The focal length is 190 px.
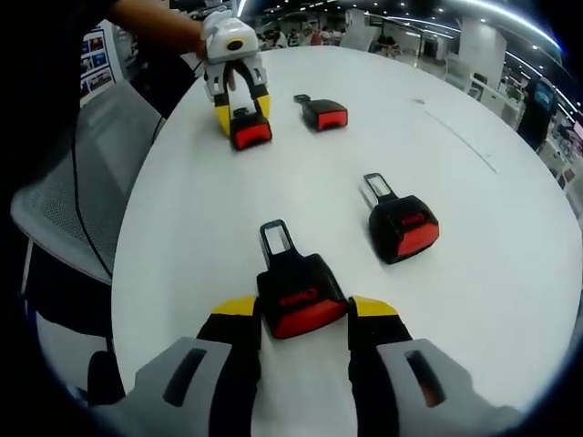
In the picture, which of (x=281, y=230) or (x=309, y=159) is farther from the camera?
(x=309, y=159)

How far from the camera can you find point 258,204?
0.176 meters

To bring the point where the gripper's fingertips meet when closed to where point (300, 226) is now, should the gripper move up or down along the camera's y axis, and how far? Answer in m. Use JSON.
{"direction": "up", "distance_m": 0.054}

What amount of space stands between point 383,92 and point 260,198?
41.9 centimetres

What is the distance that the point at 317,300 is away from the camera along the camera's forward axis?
0.328ft

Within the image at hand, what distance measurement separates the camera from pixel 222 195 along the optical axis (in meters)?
0.187

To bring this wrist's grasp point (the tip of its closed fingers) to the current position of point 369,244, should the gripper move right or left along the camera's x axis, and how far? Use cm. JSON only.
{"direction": "right", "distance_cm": 5.3}

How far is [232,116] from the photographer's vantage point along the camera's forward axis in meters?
0.311

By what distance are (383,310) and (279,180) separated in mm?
152

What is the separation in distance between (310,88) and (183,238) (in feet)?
1.363

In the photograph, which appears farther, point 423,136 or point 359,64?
point 359,64

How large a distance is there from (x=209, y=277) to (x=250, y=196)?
86mm

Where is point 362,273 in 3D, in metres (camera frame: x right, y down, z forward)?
(0.047, 0.041, 0.129)

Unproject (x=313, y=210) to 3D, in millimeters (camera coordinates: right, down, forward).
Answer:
(15, -5, 166)

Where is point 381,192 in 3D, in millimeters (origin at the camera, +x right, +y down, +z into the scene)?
(80, -23, 170)

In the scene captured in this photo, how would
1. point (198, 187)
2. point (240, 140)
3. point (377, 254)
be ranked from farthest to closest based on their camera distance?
point (240, 140)
point (198, 187)
point (377, 254)

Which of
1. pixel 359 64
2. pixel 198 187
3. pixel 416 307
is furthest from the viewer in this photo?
pixel 359 64

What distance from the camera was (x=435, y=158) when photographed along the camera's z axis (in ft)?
0.668

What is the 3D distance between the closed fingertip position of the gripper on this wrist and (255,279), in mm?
38

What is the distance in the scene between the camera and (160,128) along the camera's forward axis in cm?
36.7

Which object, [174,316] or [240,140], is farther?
[240,140]

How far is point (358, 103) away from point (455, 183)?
239 mm

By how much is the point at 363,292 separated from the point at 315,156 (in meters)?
0.155

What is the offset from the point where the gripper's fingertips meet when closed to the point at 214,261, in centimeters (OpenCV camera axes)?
(-7.0, -2.5, 1.7)

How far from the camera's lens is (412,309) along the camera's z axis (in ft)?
0.350

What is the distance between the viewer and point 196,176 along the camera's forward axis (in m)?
0.213

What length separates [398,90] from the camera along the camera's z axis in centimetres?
38.1
